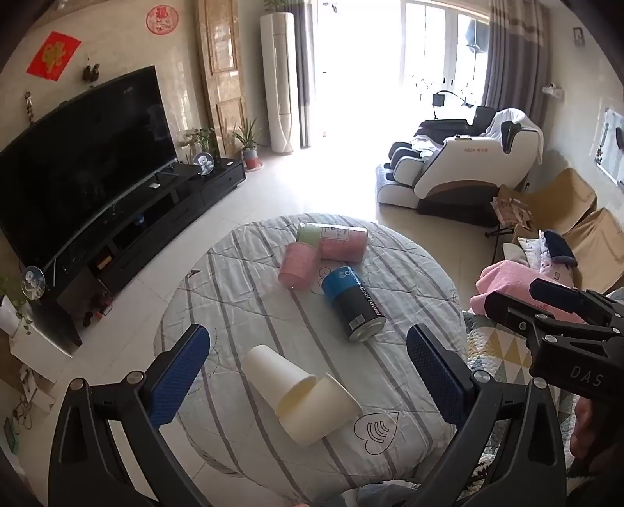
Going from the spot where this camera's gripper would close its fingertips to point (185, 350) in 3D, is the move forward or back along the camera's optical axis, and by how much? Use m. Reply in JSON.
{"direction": "back", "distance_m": 0.043}

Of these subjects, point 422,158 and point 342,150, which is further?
point 342,150

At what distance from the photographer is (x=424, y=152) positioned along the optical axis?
59.43 inches

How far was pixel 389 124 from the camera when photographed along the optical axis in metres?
2.426

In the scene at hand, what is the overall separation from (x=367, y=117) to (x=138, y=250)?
2.979 metres

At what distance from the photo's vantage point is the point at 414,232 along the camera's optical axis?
5.262 ft

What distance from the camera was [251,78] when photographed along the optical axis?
2.043 meters

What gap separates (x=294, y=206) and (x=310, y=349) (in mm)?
1595

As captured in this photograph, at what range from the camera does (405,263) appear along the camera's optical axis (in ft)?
1.514

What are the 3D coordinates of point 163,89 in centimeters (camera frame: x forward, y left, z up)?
(131.2, 113.9, 133.2)

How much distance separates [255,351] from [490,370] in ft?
2.528

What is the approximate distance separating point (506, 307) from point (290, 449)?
29.8 centimetres

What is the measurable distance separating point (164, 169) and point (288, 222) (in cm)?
168.0

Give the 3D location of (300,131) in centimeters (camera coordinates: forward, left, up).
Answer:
(264.6, 6.8, 152.4)

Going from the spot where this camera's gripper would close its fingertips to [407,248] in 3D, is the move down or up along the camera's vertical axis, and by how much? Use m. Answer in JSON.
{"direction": "up", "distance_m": 0.053}

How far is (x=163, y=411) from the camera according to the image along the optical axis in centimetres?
6.3

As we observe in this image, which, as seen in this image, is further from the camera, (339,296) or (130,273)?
(130,273)

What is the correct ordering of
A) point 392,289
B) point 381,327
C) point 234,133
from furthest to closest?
point 234,133 → point 392,289 → point 381,327

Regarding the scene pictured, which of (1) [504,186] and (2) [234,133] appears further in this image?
(2) [234,133]

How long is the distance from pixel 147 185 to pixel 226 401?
1.794m

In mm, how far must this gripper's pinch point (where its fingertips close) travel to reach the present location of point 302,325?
264

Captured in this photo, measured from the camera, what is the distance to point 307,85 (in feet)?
7.265

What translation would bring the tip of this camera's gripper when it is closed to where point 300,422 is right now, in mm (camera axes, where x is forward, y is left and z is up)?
(100, 7, -158)

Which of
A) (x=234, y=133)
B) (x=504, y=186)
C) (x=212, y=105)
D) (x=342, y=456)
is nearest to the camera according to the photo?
(x=342, y=456)

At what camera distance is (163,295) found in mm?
1277

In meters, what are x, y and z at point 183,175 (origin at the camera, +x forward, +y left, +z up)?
(1.559, 0.919, 0.605)

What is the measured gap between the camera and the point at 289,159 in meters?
2.502
